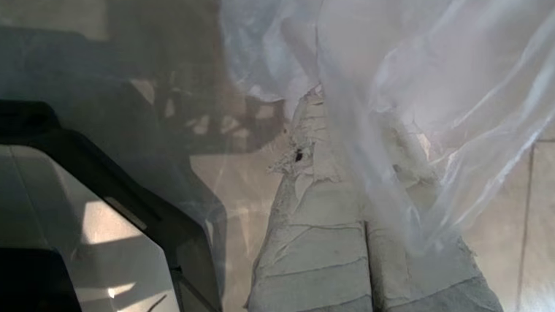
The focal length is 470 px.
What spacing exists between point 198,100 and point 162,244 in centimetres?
22.4

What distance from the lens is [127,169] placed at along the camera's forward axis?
67.1 cm

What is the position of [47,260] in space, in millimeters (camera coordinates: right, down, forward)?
(-222, 100, 479)

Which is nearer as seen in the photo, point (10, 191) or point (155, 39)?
point (10, 191)

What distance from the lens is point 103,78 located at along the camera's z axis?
25.39 inches

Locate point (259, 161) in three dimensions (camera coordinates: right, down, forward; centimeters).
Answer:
(-2.4, 0.6, 66.1)

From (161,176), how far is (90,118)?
4.85 inches

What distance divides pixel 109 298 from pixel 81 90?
0.972 ft

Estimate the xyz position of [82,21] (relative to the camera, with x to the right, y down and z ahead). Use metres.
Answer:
(-0.257, -0.178, 0.630)

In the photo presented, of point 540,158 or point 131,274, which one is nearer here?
point 131,274

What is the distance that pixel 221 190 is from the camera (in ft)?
2.201

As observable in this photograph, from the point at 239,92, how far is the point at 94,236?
0.265 meters

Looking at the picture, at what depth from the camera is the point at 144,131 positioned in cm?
65.8

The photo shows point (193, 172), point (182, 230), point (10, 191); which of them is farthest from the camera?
point (193, 172)

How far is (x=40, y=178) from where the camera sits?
453 mm

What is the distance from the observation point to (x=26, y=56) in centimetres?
64.2

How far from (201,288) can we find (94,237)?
0.544ft

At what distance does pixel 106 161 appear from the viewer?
1.728 feet

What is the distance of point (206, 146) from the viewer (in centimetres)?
65.9

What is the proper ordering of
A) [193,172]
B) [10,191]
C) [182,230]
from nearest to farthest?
[10,191] → [182,230] → [193,172]

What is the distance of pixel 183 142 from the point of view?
0.659m

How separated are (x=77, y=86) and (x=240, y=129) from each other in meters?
0.226
